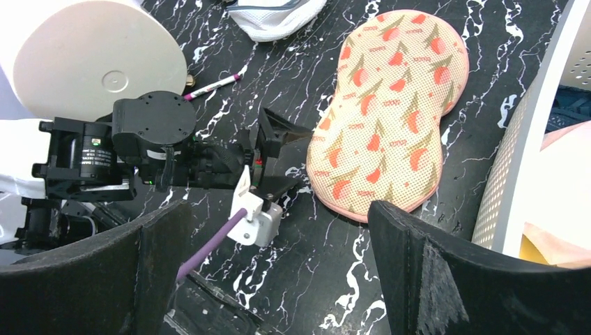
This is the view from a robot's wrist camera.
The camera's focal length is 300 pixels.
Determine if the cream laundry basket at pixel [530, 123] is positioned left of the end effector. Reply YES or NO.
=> NO
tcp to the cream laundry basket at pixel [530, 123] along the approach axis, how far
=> 7.3 cm in the pointing direction.
